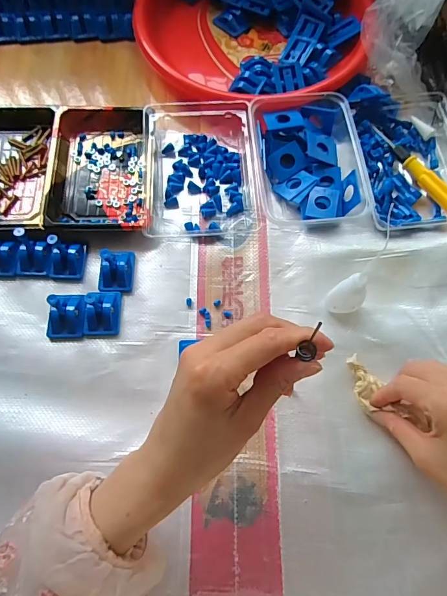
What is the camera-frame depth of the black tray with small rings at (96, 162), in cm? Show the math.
Opposite edges: (96, 109), (96, 229)
True span parallel to the image plane: about 13.3 cm
Span in the image = 229 - 109 = 120 px
Focal length: about 390 px
Distance = focal length * true span / span in the image = 390 * 13.3 / 120 = 43.2 cm
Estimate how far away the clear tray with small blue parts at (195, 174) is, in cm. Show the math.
Opposite edges: (201, 108), (201, 238)
True span parallel to the image plane: about 14.4 cm
Span in the image = 238 - 108 = 130 px
Distance = focal length * true span / span in the image = 390 * 14.4 / 130 = 43.2 cm
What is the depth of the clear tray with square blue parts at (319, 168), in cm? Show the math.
Opposite edges: (302, 105), (331, 225)
True span parallel to the image plane: about 13.5 cm
Span in the image = sqrt((331 - 302)^2 + (225 - 105)^2) = 123 px
Distance = focal length * true span / span in the image = 390 * 13.5 / 123 = 42.8 cm
